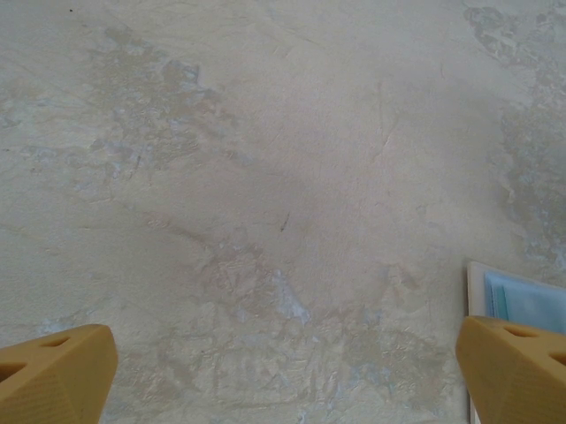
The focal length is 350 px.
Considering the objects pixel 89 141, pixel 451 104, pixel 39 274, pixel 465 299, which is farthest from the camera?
pixel 451 104

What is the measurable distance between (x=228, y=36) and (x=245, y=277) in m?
0.192

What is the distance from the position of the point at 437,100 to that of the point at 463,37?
0.102 metres

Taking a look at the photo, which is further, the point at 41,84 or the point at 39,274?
the point at 41,84

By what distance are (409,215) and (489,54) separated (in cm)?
22.4

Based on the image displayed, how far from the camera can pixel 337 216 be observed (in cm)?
23.6

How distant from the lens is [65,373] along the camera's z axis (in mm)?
76

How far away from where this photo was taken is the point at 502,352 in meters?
0.074

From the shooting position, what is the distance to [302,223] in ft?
0.748

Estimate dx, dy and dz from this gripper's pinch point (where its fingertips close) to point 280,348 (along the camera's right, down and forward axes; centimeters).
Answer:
(0.0, 4.5, 10.2)

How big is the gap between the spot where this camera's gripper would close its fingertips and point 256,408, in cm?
11.5

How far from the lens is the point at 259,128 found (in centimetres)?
24.8

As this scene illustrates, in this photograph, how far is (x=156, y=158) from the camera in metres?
0.221

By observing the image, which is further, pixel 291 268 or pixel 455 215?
pixel 455 215

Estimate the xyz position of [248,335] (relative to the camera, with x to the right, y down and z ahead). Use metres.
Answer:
(-0.018, 0.071, 0.195)

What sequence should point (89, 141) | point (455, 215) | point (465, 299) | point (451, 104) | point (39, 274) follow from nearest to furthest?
1. point (39, 274)
2. point (89, 141)
3. point (465, 299)
4. point (455, 215)
5. point (451, 104)

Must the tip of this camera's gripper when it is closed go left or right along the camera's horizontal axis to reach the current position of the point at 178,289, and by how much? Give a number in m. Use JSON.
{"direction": "left", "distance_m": 0.058}

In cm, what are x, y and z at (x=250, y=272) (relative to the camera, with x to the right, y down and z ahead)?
(-1.7, 3.8, 20.8)

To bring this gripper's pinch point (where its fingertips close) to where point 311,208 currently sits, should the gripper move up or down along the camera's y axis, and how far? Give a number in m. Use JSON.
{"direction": "up", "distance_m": 0.035}

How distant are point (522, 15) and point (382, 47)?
0.692 feet

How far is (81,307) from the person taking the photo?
18.0 centimetres

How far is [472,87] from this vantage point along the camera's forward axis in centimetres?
32.2

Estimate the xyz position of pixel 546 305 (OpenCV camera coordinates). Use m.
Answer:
(0.192, 0.068, 0.244)

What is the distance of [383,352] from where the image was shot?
0.209 metres

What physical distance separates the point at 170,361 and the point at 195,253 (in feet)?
0.197

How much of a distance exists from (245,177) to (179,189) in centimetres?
4.3

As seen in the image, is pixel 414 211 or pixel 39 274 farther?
pixel 414 211
